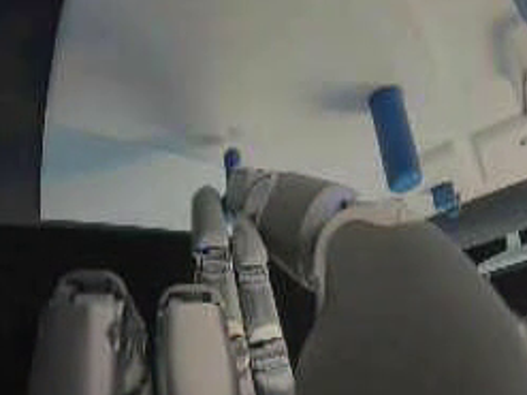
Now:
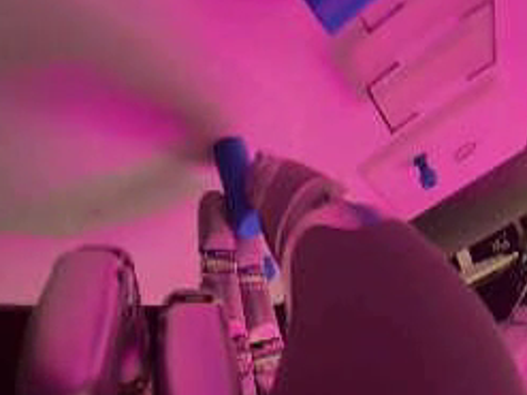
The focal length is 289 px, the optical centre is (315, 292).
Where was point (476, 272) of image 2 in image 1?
[524, 253]
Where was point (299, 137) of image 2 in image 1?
[439, 97]
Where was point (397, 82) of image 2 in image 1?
out of view
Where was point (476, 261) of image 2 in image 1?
[526, 243]
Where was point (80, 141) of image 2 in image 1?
[235, 49]
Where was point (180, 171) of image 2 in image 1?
[324, 105]
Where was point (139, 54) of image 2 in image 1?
out of view
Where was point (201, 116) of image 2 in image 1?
[367, 54]
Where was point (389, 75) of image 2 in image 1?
out of view
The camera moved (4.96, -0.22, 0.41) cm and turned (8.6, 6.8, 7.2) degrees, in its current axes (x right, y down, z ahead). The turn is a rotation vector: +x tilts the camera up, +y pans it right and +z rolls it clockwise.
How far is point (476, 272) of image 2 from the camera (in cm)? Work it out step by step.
In image 1: (524, 253)
Lens distortion: too large to triangulate
Depth by eye: about 146.5 cm
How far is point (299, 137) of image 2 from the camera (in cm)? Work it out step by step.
In image 1: (439, 97)
Lens distortion: too large to triangulate
Depth by eye: about 15.1 cm
